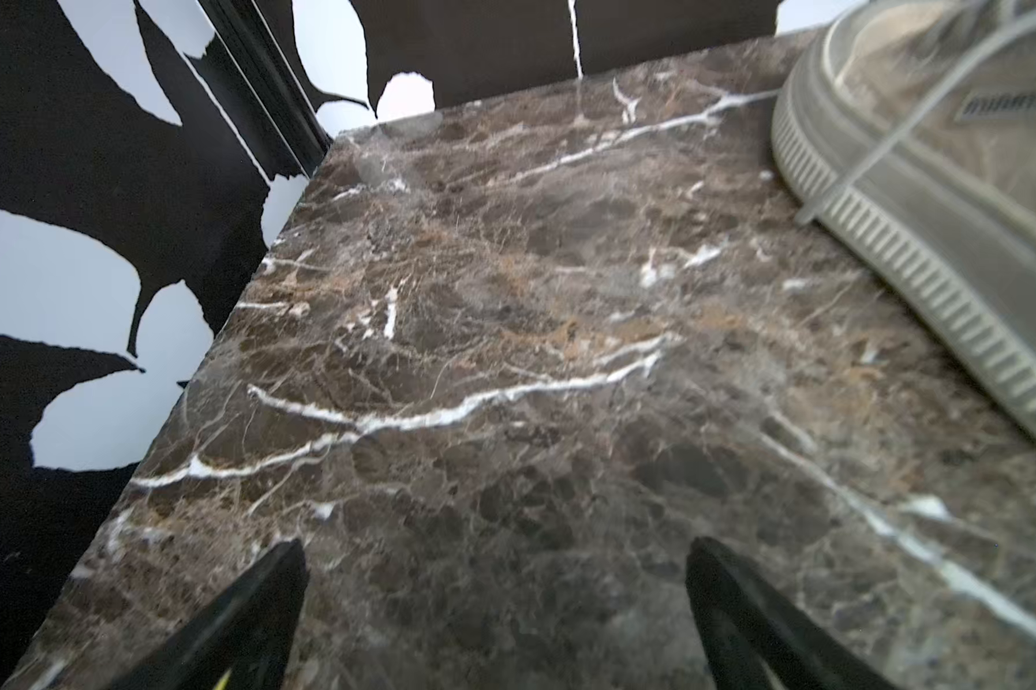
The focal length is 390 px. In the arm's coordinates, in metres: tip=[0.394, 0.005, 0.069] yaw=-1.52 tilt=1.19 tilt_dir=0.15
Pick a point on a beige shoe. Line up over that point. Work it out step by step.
Beige shoe: at (933, 180)
Going straight down, the gripper lands at: (526, 596)
Error right in the picture ≈ 0.174 m
Error up in the picture ≈ 0.116 m
Picture right, in the arm's axes = (cos(yaw), sin(yaw)) = (cos(-1.52), sin(-1.52)) = (0.051, -0.999)
Picture up, in the arm's axes = (-sin(yaw), cos(yaw)) = (0.999, 0.051)
Move = error right * picture right + error up * picture up = 0.174 * (0.051, -0.999) + 0.116 * (0.999, 0.051) = (0.125, -0.168) m
Goal = tip + move = (0.394, 0.005) + (0.125, -0.168) = (0.519, -0.163) m
Length of the move = sqrt(0.125^2 + (-0.168)^2) = 0.209 m
Lined up already (within 0.02 m)? 0.209 >= 0.02, so no
